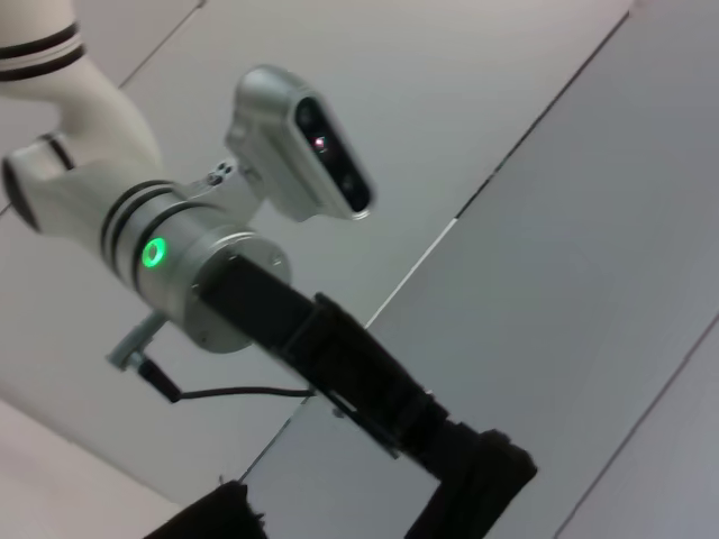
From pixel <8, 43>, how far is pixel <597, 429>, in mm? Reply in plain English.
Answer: About 504mm apart.
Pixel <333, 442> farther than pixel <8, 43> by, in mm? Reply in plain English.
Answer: The gap is 421mm.
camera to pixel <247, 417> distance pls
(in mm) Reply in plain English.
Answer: It's about 844mm away.
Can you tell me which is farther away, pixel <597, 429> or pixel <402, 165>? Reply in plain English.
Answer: My answer is pixel <402, 165>.
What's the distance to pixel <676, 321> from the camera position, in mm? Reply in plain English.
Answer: Estimated at 593mm.
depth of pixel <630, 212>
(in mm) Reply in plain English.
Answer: Close to 714mm.
